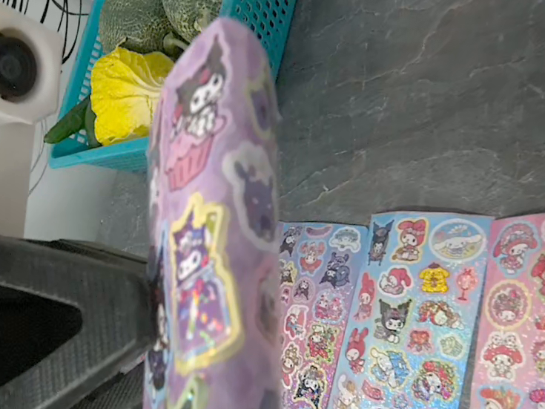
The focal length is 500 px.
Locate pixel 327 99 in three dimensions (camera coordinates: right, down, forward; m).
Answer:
(0.046, -0.086, 0.469)

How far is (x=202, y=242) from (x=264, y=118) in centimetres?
2.6

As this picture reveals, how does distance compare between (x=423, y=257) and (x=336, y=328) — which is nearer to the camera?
(x=423, y=257)

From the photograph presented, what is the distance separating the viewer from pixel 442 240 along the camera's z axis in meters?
0.344

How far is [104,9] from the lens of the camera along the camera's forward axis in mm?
606

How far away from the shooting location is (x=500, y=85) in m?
0.362

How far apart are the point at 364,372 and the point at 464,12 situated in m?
0.254

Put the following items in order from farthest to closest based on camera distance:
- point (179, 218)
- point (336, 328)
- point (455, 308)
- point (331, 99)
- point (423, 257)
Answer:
point (331, 99) > point (336, 328) > point (423, 257) > point (455, 308) > point (179, 218)

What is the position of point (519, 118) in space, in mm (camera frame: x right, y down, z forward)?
(152, -48, 344)

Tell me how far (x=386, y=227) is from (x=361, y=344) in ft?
0.263

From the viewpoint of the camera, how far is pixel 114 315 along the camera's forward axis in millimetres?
102

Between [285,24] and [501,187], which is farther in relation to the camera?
[285,24]

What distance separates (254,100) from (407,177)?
11.99 inches

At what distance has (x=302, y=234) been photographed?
431 mm

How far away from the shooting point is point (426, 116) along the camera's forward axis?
39.1 cm

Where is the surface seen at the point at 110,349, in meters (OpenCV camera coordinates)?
(-0.035, 0.029, 0.100)

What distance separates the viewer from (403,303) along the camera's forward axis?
344mm

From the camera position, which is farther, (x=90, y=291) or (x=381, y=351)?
(x=381, y=351)

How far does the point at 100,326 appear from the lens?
10.2cm

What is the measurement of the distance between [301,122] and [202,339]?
1.366ft

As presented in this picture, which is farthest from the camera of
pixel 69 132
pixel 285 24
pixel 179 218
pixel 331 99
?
pixel 69 132

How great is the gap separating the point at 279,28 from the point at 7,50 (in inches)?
15.36

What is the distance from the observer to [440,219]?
349mm
